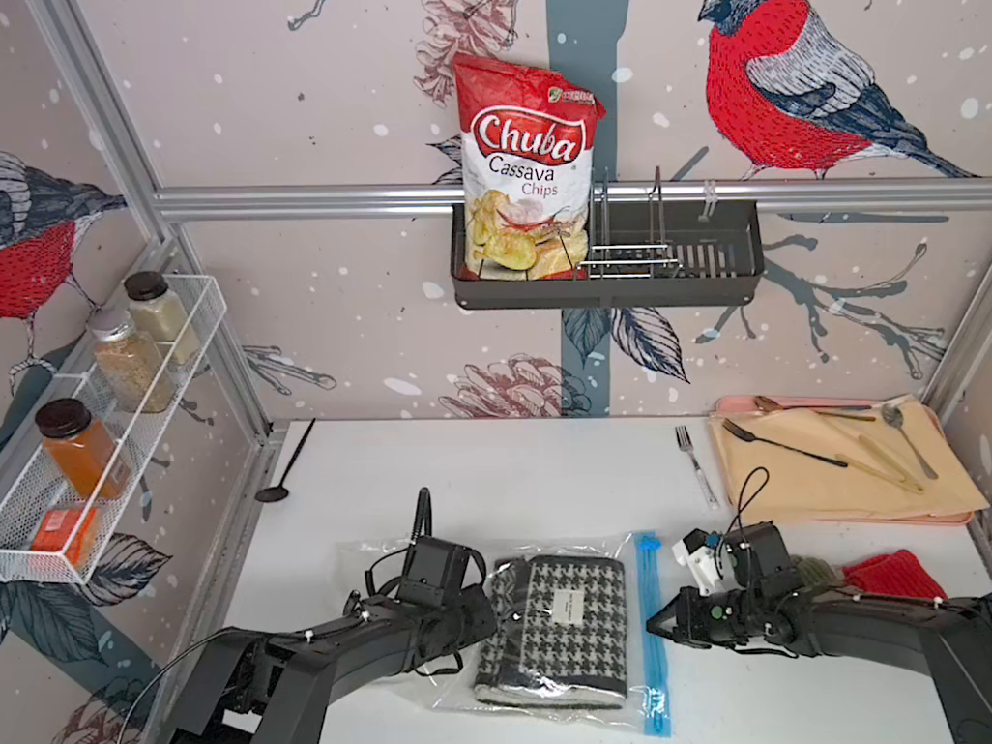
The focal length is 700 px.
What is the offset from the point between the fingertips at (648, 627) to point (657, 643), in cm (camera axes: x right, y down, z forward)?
1.1, 1.9, -1.3
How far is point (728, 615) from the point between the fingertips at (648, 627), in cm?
14.3
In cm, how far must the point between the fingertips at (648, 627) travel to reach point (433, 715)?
29.9
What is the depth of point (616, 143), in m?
0.94
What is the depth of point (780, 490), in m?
1.14
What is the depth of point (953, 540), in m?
1.08
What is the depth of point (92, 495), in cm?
67.9
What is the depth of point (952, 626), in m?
0.52
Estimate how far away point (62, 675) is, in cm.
80.0
